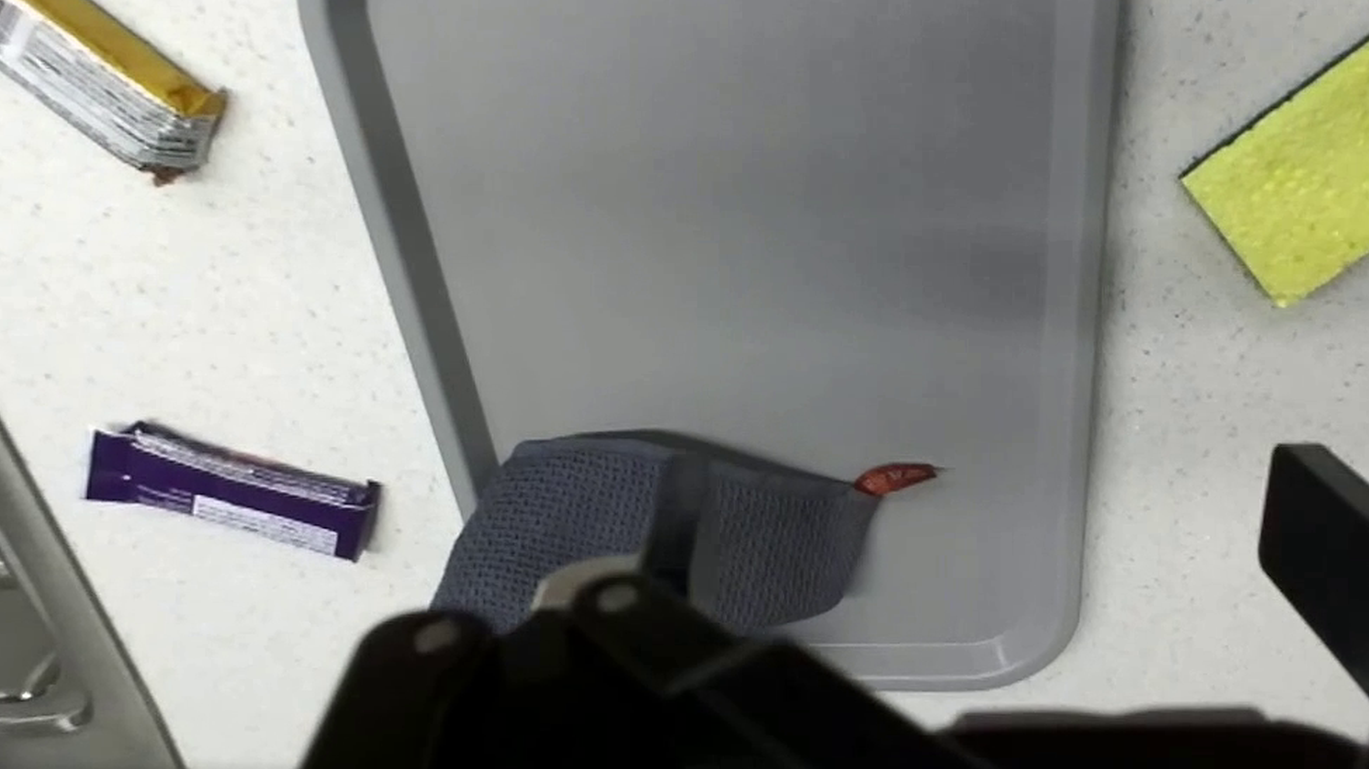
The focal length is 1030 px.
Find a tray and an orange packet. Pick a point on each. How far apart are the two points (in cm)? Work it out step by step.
Tray: pixel (731, 190), depth ≈ 42.7 cm
Orange packet: pixel (63, 45), depth ≈ 39.3 cm
Offset in the image plane ≈ 25.8 cm
Depth offset = 42.7 − 39.3 = 3.4 cm
Distance = √(offset in the image plane² + depth offset²) = √(25.8² + 3.4²) = 26.0 cm
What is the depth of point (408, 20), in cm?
40.1
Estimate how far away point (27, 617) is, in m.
0.703
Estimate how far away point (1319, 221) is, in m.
0.401
